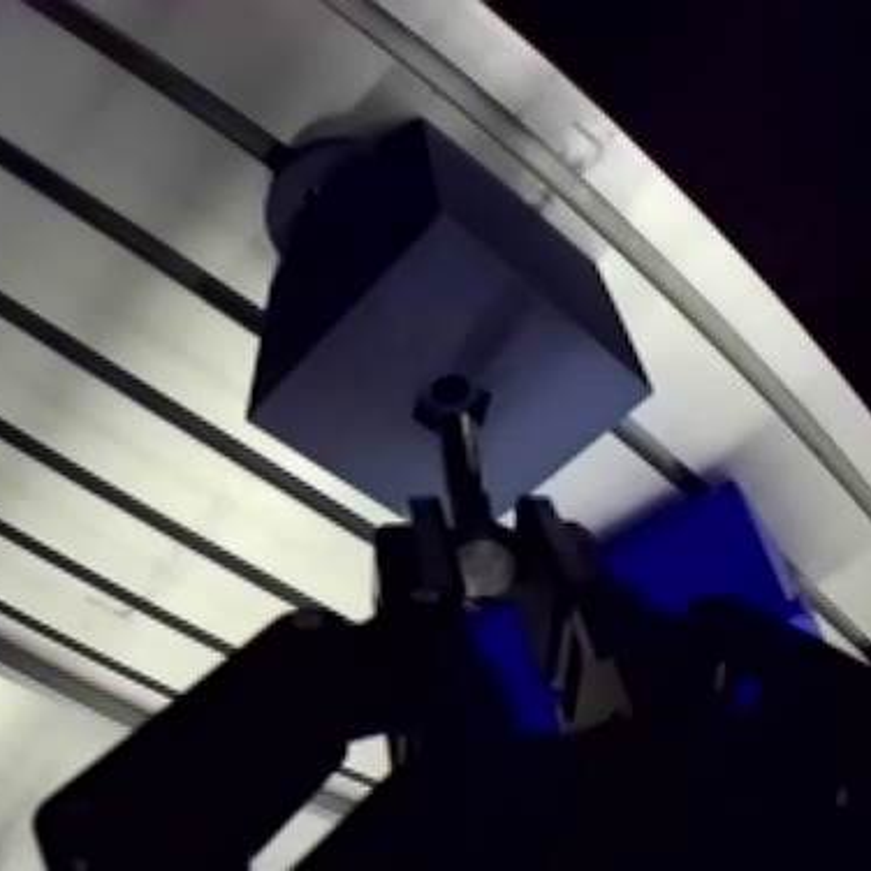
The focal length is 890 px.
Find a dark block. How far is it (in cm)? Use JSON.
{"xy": [432, 283], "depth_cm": 19.8}
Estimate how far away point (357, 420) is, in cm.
22.3
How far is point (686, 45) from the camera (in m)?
1.02
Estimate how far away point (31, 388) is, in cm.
31.0
